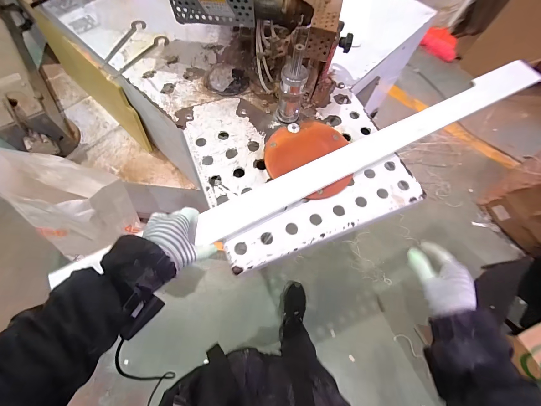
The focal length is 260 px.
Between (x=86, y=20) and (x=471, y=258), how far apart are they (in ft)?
6.709

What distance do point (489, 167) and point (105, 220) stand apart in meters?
1.879

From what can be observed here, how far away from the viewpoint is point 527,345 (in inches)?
30.06

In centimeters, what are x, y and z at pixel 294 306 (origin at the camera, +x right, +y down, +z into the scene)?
(10.8, 46.9, 120.9)

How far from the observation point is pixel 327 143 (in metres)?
0.595

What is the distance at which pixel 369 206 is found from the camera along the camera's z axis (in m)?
0.547

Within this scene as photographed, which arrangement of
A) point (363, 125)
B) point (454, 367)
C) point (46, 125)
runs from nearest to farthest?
point (454, 367), point (363, 125), point (46, 125)

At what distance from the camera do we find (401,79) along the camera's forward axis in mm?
1908

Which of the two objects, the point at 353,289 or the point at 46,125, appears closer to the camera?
the point at 46,125

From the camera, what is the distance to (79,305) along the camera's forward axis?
32.0 cm

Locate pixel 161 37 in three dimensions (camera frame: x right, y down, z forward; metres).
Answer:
(-0.304, -0.464, 0.722)

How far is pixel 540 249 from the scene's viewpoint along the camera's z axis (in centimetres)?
133.6

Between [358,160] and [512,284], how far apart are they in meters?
1.060

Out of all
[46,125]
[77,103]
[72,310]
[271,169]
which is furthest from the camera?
[77,103]

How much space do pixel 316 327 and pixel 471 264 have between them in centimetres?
100.6

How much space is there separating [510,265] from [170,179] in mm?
1494

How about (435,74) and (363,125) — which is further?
(435,74)

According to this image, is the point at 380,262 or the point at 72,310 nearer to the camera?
the point at 72,310

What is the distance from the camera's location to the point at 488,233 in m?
1.499

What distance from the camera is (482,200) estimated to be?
152.8 centimetres

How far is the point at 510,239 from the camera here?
1463 mm

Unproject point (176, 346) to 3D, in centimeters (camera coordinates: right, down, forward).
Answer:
(-41.6, 63.4, 116.5)

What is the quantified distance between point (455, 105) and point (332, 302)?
99.0 centimetres
